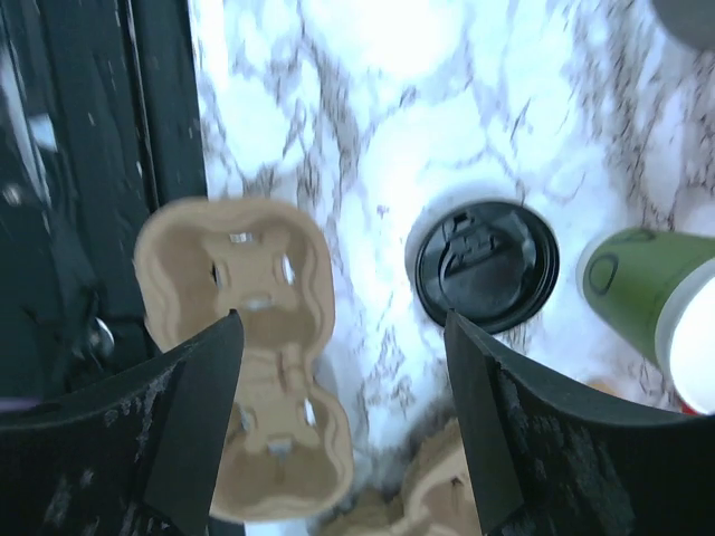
Q: Can you confirm the lid @ 487,261 lies to the right of the end effector?
A: Yes
Q: What's the along-axis gap between the gripper tips and the lid @ 487,261? Measure in inches. Round it.
A: Approximately 4 in
